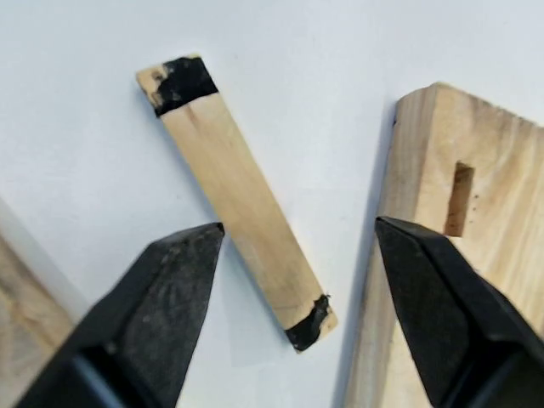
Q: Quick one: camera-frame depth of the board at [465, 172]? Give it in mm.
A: around 132 mm
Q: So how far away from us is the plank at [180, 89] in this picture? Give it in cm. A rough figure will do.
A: around 10 cm
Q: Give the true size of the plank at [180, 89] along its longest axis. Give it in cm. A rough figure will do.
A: around 14 cm
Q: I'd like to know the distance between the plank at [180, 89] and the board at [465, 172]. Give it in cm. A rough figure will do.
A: around 14 cm
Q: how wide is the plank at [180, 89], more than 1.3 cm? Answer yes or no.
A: yes
